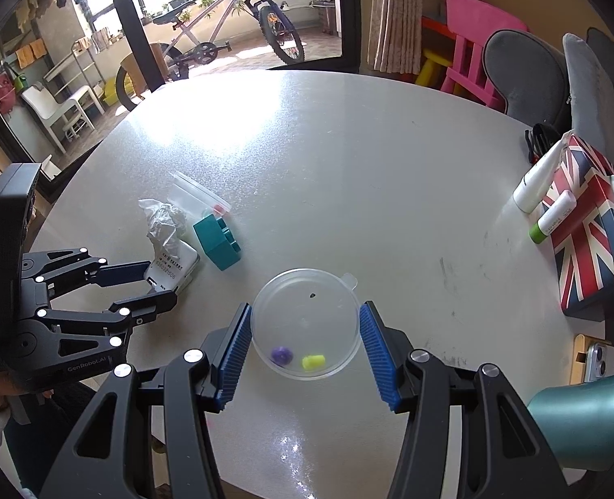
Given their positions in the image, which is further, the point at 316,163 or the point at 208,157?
the point at 208,157

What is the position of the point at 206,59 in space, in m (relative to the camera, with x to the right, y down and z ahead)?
(-0.592, -1.125, 1.075)

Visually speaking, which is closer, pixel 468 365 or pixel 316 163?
pixel 468 365

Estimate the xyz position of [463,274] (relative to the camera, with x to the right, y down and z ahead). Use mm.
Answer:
(127, 21, 174)

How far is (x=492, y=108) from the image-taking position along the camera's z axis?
63.9 cm

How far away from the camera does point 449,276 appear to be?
175mm

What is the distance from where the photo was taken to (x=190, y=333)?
17.3 cm

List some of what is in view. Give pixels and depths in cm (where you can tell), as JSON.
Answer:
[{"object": "pink chair", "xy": [480, 48]}, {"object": "clear cup", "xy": [305, 320]}, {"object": "flag-printed tissue box", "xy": [585, 226]}, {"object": "bicycle", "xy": [205, 53], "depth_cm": 104.3}]

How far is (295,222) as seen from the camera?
21.2 cm

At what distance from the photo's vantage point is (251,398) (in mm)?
148

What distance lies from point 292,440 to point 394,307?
0.119 metres

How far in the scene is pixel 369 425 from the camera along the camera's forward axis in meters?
0.132

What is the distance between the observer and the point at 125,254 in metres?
0.216

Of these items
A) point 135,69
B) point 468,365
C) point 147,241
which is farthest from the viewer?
point 135,69

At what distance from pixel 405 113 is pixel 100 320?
0.383m

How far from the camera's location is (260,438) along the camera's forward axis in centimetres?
13.3

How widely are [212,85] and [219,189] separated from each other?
1.027 ft

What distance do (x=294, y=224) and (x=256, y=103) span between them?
23.3 cm
